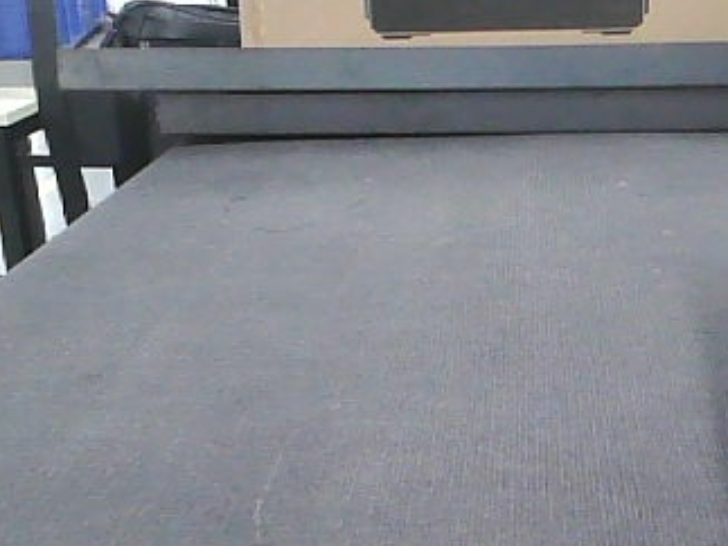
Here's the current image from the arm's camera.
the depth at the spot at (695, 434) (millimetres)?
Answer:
472 millimetres
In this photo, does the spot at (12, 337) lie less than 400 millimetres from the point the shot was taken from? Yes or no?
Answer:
No
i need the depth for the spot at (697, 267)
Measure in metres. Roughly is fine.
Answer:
0.66 metres
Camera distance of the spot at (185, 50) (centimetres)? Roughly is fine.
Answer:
101 centimetres
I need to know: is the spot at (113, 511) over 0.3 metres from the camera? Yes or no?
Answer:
Yes
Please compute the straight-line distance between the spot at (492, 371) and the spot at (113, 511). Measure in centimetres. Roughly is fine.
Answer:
20 centimetres
